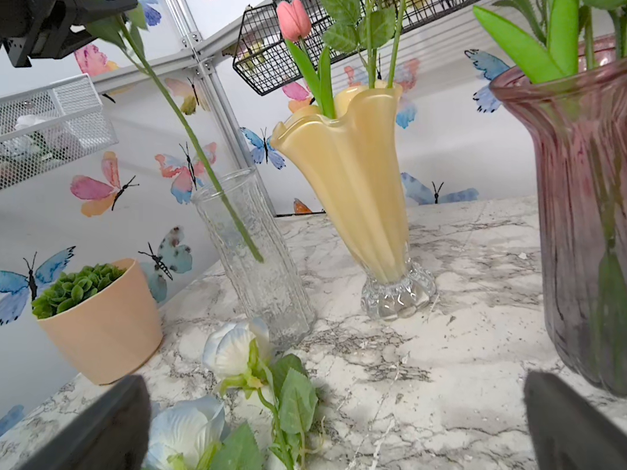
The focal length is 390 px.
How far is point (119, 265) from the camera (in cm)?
60.4
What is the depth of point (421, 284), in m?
0.447
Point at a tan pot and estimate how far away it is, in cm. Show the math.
Position in the image: (105, 335)
Edges: (91, 298), (141, 364)
Apparent size = sqrt((141 - 91)^2 + (364 - 298)^2) = 83 px
Real size: about 11.3 cm
Distance = focal length * real size / apparent size = 390 * 11.3 / 83 = 53.1 cm
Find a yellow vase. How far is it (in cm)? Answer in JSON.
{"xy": [342, 152], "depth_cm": 36.5}
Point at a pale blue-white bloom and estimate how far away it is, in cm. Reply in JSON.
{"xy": [187, 428], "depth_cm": 32.9}
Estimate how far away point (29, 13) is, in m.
0.295
